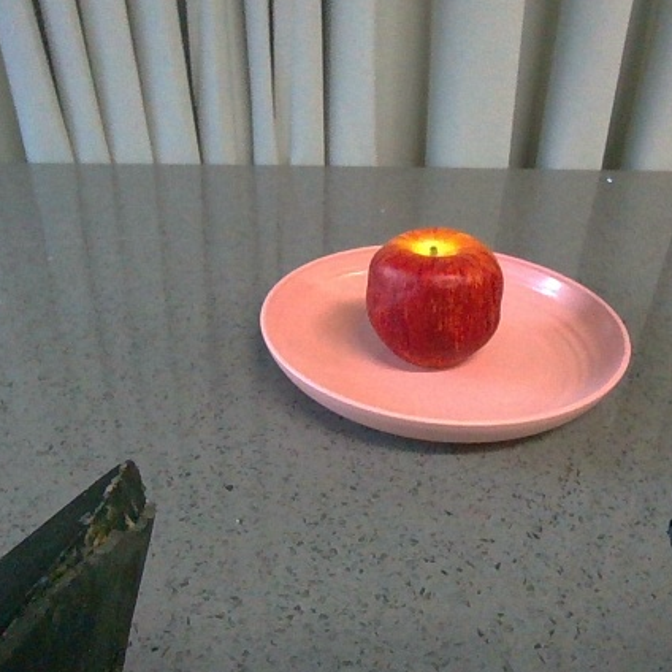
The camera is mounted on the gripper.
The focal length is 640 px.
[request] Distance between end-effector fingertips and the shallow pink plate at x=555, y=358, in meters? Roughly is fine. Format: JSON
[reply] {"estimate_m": 0.27}
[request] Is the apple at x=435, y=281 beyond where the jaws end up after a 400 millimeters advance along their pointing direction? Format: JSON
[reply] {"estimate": false}
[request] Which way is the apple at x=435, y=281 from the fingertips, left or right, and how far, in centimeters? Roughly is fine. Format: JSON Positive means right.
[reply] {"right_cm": 4}
